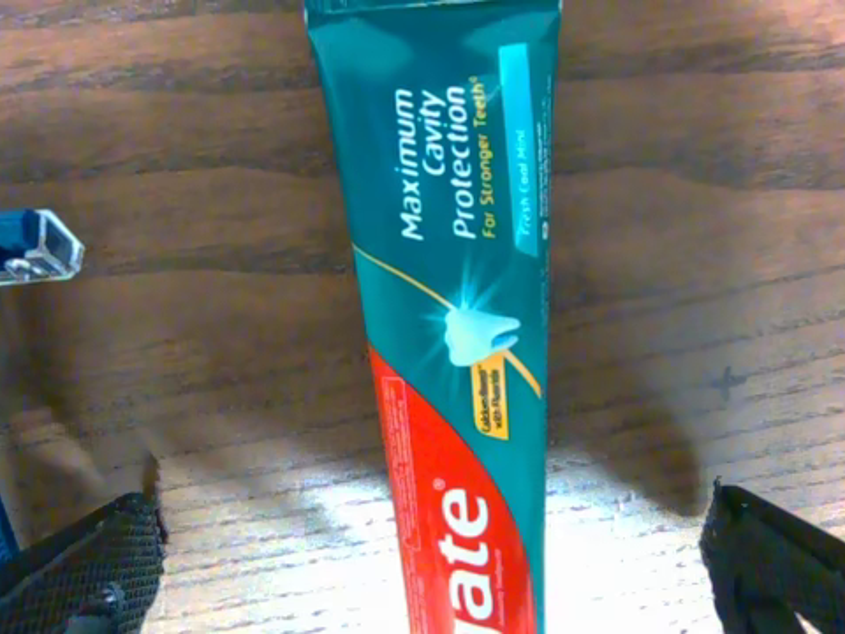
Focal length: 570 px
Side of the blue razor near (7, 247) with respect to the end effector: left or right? Left
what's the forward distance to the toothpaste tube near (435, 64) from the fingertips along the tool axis Roughly 0.7 cm
